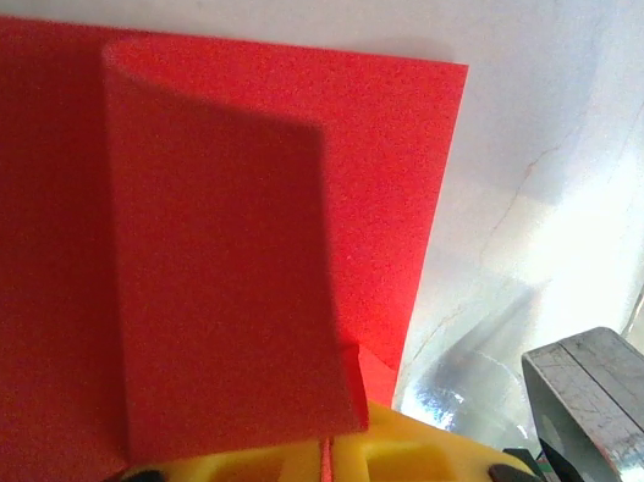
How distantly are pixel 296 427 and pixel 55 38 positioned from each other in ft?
0.20

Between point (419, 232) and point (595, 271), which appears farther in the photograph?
point (595, 271)

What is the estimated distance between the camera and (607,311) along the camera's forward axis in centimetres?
37.1

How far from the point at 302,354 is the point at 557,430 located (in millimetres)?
80

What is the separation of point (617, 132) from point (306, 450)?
0.19 m

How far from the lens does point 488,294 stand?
14.9 centimetres

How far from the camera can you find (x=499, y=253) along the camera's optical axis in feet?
0.47

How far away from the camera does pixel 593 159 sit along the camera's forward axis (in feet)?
0.60

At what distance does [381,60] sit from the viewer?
0.239 ft

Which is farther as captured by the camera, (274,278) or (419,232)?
(419,232)

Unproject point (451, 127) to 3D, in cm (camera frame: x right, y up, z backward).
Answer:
(2.5, 2.2, -9.4)

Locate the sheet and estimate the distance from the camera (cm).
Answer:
(220, 278), 6.4 cm

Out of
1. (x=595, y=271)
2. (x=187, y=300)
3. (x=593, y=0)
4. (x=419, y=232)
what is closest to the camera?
(x=187, y=300)

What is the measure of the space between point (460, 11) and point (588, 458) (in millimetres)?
98

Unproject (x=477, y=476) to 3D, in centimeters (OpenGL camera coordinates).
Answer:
(2.0, -3.0, -6.2)

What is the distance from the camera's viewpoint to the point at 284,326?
0.07 metres

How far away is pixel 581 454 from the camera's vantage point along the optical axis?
0.364 ft

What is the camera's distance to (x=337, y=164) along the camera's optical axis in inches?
2.92
